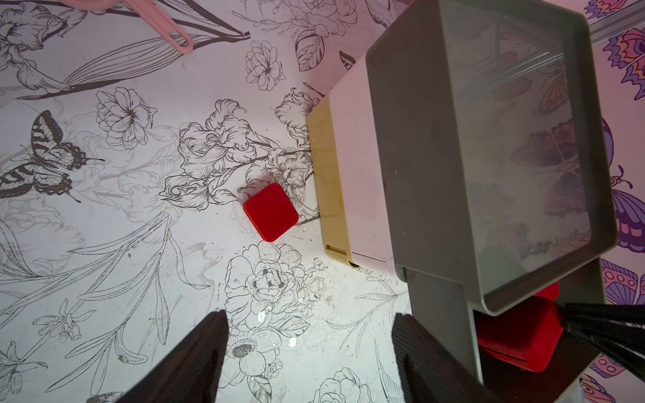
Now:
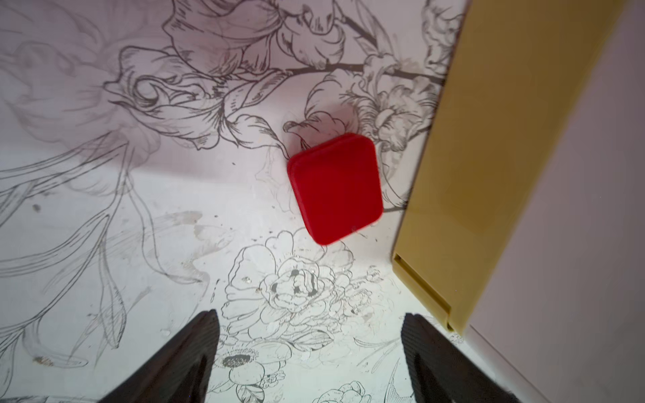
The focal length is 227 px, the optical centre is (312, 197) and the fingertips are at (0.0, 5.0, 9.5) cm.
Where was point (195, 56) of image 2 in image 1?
[193, 173]
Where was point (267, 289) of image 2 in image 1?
[250, 286]
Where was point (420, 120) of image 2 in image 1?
[307, 169]
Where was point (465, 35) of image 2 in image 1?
[310, 130]
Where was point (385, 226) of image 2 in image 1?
[312, 229]
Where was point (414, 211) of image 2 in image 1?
[326, 217]
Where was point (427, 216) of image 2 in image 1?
[336, 217]
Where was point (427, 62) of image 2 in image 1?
[299, 145]
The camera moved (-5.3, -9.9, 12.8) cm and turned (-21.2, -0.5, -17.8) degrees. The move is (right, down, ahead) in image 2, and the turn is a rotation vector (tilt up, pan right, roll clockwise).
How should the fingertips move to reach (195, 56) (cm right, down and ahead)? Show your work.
Match in image 1: (193, 173)
Lens distortion: small, but non-square pixels can throw off triangulation
Depth by eye ~ 11.1 cm
Right of the camera ~ -5.7 cm
Down from the camera ~ -6.5 cm
Offset = (right, down, depth) - fingertips = (-5.7, -6.5, 11.1) - (0.0, 5.0, 9.5) = (-5.7, -11.5, 1.6) cm
Would closing now pinch that exact spot? no
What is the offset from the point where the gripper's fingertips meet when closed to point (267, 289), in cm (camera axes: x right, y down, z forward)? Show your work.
Match in image 1: (250, 286)
Lens distortion: small
With the camera's turn undone = (250, 286) rotated by (21.2, 0.5, 17.8) degrees = (245, 178)
Shift in y = 178 - 289 = -111 px
Pixels from centre = 178 - 197 = -19 px
Depth = (focal length * move down - pixels from centre * move ahead) / shift = (227 * (-9.9) - (-19) * 12.8) / (-111) = (-2247.3 - (-243.2)) / (-111) = -2004.1 / (-111) = 18.1 cm
Right of the camera ~ -3.6 cm
Down from the camera ~ 6.9 cm
Offset = (right, down, depth) - fingertips = (-3.6, 6.9, 18.1) - (0.0, 5.0, 9.5) = (-3.6, 1.9, 8.6) cm
Would closing now pinch that exact spot? no
